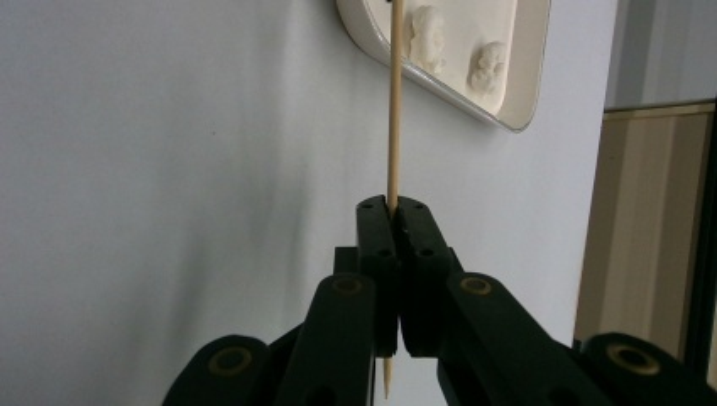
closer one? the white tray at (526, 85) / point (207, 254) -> point (207, 254)
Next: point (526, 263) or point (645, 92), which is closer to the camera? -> point (526, 263)
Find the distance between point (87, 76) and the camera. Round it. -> 8 cm
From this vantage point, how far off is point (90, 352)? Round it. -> 8 cm
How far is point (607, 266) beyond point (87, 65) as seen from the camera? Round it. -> 107 cm
